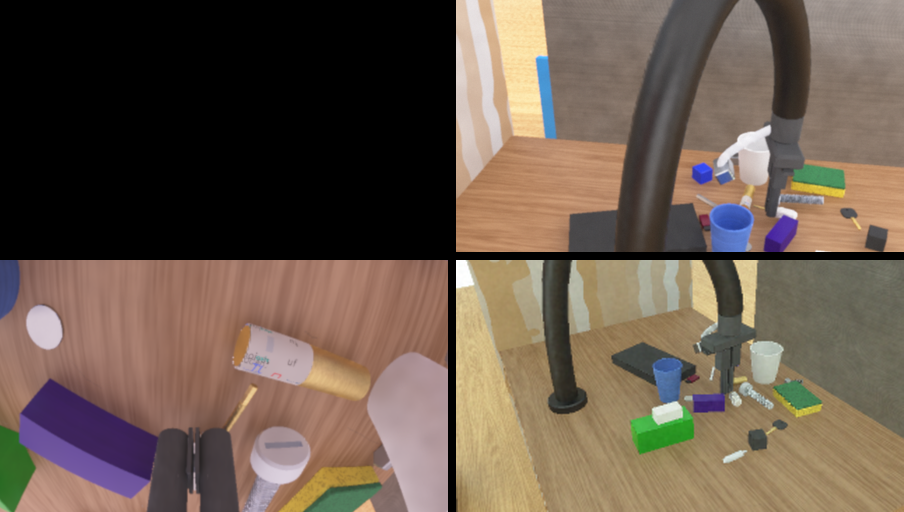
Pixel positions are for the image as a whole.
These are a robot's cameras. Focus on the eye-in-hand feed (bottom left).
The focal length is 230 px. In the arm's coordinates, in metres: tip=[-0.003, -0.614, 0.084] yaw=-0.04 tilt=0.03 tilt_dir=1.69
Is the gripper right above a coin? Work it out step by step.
Coin: pixel (45, 326)
Spot straight below the gripper: (195, 413)
Gap right in the image: about -0.070 m
Gap up in the image: about 0.051 m
Image right, in the arm's axes = (cos(yaw), sin(yaw)) = (cos(-0.04), sin(-0.04)) = (0.999, -0.040)
Image up, in the arm's axes = (-sin(yaw), cos(yaw)) = (0.040, 0.999)
Move = gap right * image right + gap up * image up = -0.070 * (0.999, -0.040) + 0.051 * (0.040, 0.999) = (-0.068, 0.054) m
Target = tip + move = (-0.003, -0.614) + (-0.068, 0.054) = (-0.071, -0.560) m
Distance to move = sqrt((-0.068)^2 + 0.054^2) = 0.087 m
Lined up (within 0.02 m)? 0.087 >= 0.02, so no
